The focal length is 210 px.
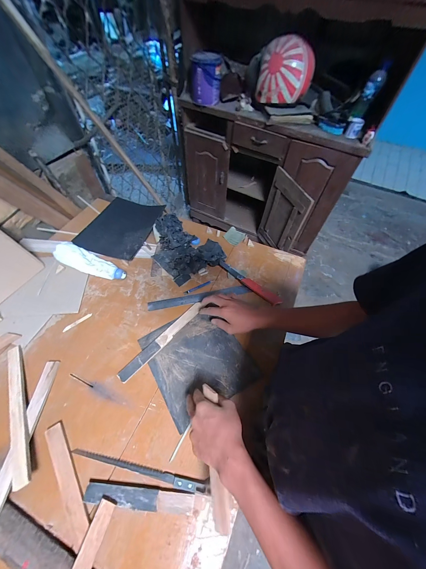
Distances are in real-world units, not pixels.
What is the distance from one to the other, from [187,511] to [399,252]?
2.165m

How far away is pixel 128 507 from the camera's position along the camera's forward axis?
388 millimetres

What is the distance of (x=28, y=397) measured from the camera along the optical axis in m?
0.469

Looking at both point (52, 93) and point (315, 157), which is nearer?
point (52, 93)

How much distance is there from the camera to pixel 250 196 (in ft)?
4.617

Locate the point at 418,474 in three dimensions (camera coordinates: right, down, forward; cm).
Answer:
(12.8, 11.8, 13.1)

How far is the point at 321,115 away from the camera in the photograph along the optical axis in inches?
37.89

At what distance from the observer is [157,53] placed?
115.2 centimetres

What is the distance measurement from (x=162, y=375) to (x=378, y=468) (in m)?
0.450

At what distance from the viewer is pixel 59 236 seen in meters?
0.724

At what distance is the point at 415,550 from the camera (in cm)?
11.7

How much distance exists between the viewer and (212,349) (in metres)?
0.554

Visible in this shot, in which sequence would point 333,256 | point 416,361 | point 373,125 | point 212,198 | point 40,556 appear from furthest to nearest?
1. point 333,256
2. point 212,198
3. point 373,125
4. point 40,556
5. point 416,361

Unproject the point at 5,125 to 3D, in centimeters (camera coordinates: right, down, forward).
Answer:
(-64.4, -49.2, 65.5)

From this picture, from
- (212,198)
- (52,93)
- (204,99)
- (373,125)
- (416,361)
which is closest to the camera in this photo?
(416,361)

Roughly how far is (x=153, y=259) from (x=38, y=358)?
388 mm

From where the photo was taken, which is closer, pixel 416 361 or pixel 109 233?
pixel 416 361

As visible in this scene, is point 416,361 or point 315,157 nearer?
point 416,361

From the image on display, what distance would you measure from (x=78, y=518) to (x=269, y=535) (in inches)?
14.02

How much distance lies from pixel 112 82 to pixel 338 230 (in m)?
1.876

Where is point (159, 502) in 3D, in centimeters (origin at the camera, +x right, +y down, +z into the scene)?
(-10.0, 40.7, 39.4)

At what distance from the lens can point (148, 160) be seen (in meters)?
1.425

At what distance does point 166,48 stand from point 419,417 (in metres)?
1.676
